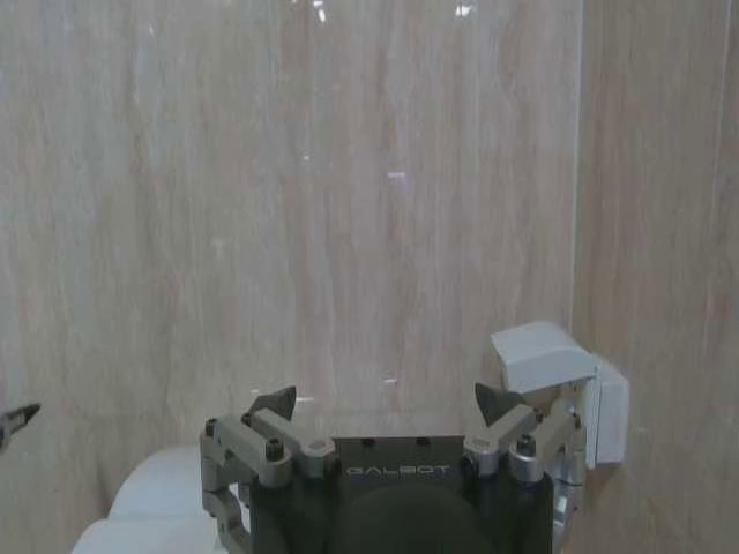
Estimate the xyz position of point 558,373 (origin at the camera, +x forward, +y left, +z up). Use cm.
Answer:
(47.6, -24.0, -8.9)

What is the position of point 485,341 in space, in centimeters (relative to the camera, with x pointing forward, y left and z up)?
(61.8, -19.0, -7.4)

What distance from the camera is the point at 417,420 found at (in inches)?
25.08

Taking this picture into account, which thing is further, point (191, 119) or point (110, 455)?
point (110, 455)

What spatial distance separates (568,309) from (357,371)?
356 millimetres

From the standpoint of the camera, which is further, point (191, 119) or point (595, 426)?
point (191, 119)

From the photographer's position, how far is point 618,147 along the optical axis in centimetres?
48.4

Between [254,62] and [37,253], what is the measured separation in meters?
0.445

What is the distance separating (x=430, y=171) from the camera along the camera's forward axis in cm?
59.1

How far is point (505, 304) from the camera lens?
2.003 feet

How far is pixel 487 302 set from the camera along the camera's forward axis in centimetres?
61.2

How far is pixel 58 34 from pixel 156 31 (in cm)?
16.8

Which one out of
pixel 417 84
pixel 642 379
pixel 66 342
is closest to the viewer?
pixel 642 379

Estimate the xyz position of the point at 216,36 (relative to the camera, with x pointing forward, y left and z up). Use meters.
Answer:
(0.583, 0.244, 0.289)

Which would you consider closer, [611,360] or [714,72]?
[714,72]

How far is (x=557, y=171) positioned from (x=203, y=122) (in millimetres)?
566

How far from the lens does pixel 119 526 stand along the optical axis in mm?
430

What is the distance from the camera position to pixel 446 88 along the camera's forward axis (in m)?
0.578

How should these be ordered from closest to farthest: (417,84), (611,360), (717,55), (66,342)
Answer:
(717,55)
(611,360)
(417,84)
(66,342)

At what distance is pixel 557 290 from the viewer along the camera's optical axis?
1.982ft

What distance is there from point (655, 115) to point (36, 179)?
90.4 centimetres

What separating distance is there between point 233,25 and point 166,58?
115 millimetres

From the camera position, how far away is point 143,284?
62.6 centimetres
